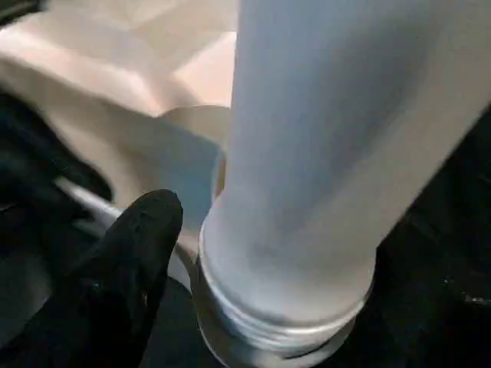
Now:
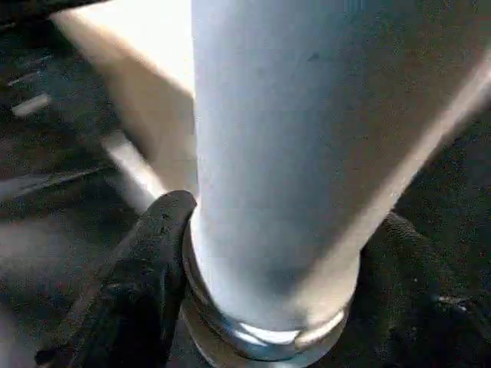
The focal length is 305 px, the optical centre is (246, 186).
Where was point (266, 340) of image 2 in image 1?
out of view
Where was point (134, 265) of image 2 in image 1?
on the gripper
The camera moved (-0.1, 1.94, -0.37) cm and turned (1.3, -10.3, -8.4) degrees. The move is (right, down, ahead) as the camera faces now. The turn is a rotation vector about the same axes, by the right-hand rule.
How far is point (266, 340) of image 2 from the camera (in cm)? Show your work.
In image 1: out of view, so can't triangulate
Estimated depth ≈ 8.5 cm
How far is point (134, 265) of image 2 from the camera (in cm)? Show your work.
In image 1: it moves with the camera, so can't triangulate
Estimated depth ≈ 7.4 cm
